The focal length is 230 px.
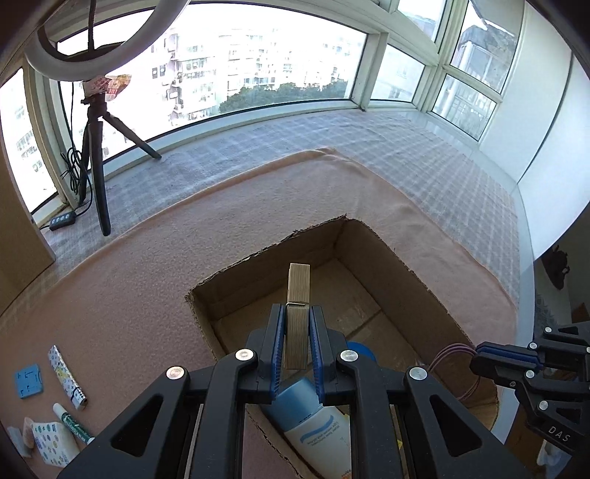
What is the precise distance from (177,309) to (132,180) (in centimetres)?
27.2

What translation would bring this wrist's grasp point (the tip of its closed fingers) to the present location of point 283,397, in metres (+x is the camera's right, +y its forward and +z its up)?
(-0.009, 0.011, -0.072)

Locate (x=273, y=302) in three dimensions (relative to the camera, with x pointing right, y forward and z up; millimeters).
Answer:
(-23, 215, -49)

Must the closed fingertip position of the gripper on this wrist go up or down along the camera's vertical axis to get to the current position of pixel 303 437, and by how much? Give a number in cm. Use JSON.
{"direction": "down", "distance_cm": 9.8}

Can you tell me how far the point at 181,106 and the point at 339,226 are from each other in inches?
16.70

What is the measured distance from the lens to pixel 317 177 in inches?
14.12

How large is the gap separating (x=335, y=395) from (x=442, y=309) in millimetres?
153

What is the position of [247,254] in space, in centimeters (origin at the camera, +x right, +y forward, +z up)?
(-5.5, 24.9, -0.4)

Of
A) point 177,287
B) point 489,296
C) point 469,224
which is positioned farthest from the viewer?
point 469,224

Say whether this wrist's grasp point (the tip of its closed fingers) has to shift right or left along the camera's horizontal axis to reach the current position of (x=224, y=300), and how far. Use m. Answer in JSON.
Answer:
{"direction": "left", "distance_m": 0.062}

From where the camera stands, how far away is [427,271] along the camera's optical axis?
0.274 m

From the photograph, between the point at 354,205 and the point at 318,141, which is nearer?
the point at 354,205

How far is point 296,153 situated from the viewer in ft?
1.267

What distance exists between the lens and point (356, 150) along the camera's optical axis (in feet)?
1.504

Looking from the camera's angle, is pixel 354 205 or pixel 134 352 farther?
pixel 354 205

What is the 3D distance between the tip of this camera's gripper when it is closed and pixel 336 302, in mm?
102

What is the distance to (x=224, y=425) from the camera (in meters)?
0.046

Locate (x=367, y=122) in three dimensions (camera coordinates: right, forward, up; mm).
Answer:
(223, 609, 405)

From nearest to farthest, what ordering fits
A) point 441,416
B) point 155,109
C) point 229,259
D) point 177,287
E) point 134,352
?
point 441,416 < point 134,352 < point 177,287 < point 229,259 < point 155,109

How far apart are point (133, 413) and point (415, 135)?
0.895 meters

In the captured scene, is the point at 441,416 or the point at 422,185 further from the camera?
the point at 422,185

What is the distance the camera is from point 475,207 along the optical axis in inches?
16.79

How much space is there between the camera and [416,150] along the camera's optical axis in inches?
21.52

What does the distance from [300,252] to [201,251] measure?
11.6 cm

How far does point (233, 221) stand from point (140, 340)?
0.179 metres

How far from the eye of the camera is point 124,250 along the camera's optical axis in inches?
8.86

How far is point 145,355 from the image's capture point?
0.164 meters
